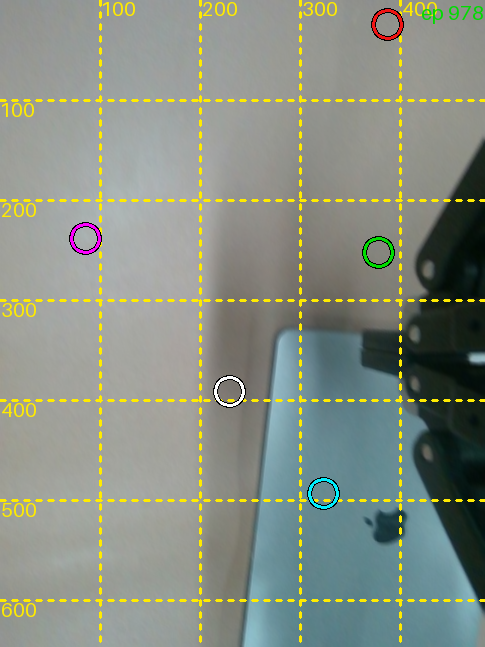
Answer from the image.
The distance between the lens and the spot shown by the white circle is 289mm.
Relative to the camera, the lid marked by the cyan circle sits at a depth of 299mm.
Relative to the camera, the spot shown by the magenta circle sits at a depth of 262mm.
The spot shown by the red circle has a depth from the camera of 282mm.
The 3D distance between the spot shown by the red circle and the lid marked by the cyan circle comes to 351mm.
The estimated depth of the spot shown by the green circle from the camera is 298mm.
